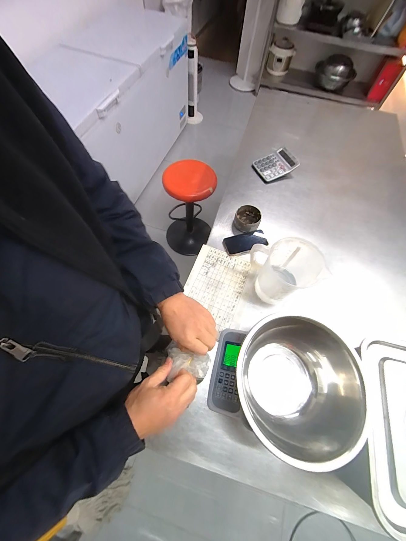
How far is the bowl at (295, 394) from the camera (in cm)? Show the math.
Edges: (304, 316), (304, 470)
Actual size ≈ 34.6 cm
Size in pixels = 470 - 316 = 154 px
Focal length ≈ 210 px
Depth = focal length * actual size / size in pixels = 210 * 34.6 / 154 = 47.2 cm
